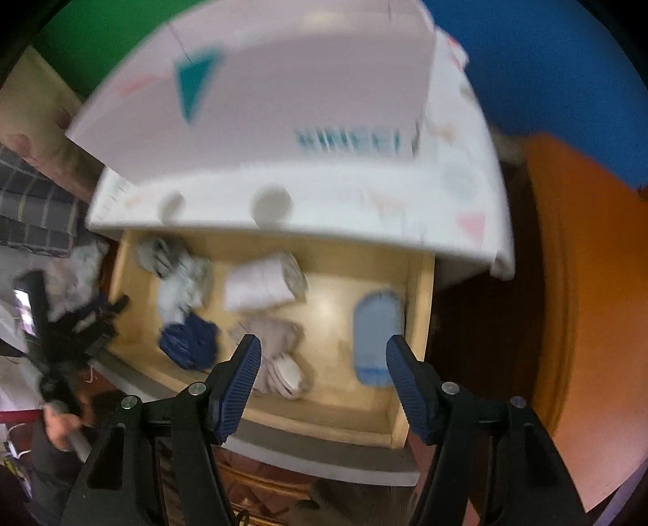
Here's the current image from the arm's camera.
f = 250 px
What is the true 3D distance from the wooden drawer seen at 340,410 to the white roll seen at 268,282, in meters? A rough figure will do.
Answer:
0.17 meters
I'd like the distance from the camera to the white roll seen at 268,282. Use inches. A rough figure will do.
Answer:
11 inches
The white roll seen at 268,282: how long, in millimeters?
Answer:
95 millimeters
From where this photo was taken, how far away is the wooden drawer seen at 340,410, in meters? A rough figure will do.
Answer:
0.26 meters
